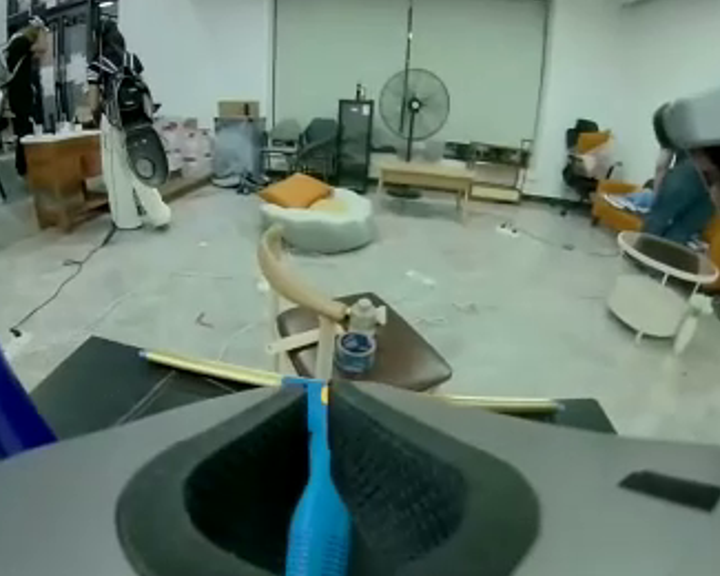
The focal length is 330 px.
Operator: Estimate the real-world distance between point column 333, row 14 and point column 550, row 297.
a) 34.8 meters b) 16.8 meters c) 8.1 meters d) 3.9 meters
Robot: d)
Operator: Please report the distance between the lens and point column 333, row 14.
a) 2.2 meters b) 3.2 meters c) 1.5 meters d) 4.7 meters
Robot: b)
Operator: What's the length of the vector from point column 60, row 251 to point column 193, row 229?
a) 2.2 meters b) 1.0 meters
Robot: b)
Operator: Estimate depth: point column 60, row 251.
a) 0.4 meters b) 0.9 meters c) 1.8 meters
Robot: c)
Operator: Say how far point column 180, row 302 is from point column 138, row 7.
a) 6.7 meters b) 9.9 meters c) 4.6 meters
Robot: c)
